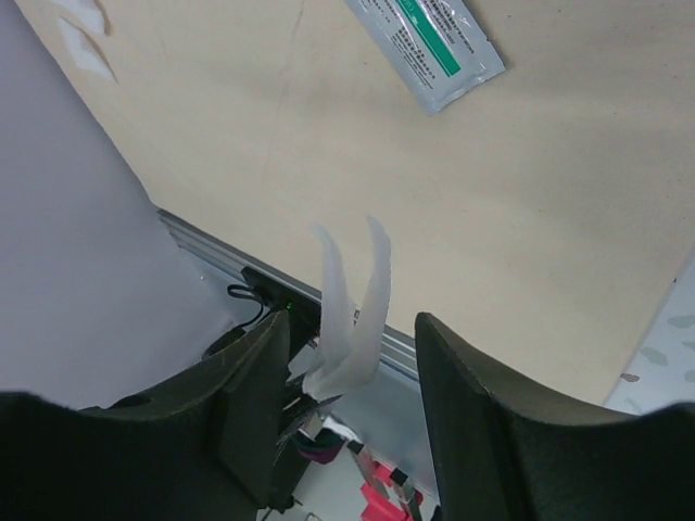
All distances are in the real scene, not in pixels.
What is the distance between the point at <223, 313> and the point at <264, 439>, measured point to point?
About 0.763 meters.
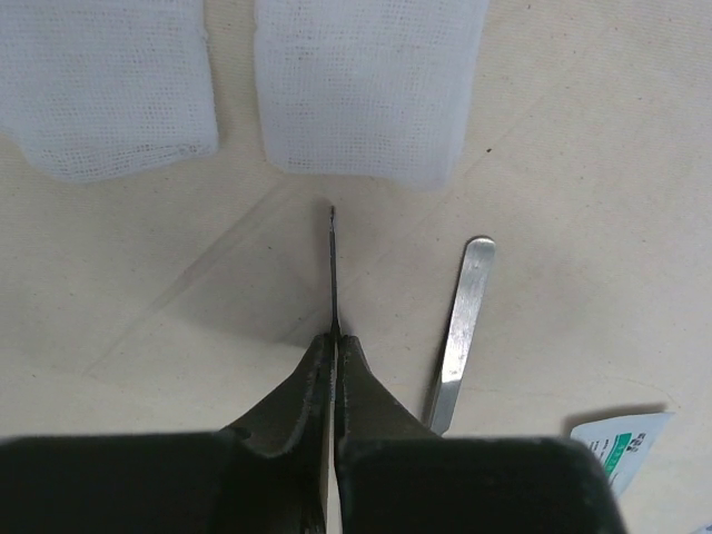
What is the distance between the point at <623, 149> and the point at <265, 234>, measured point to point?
About 0.104 meters.
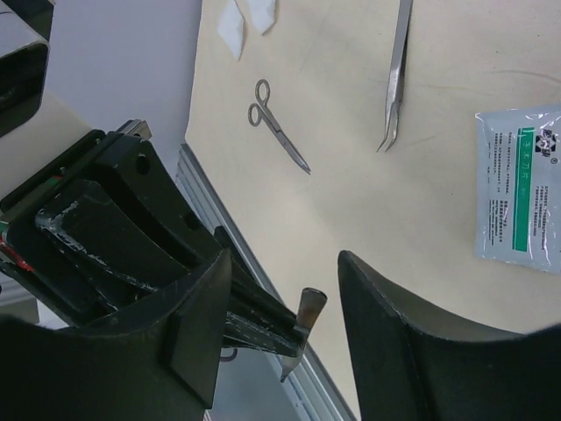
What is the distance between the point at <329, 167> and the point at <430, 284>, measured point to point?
About 0.140 meters.
